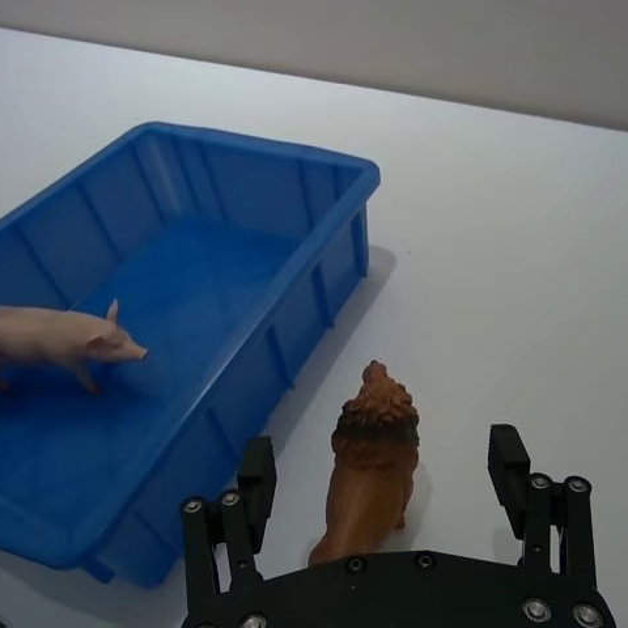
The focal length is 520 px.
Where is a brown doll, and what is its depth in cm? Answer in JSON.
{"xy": [376, 437], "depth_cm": 18.6}
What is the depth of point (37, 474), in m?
0.249
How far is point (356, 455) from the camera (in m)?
0.188
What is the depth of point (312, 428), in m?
0.260
